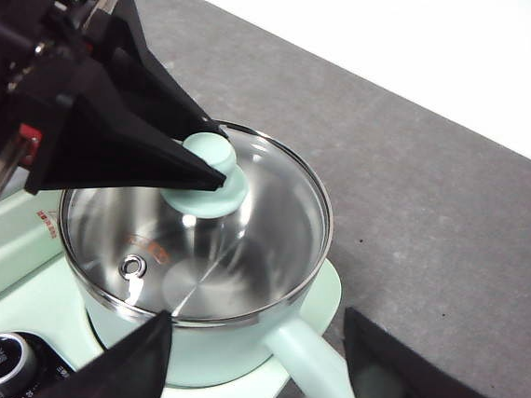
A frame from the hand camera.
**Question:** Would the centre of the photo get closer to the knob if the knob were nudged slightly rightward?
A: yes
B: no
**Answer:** A

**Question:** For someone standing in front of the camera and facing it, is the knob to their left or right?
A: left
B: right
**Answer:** B

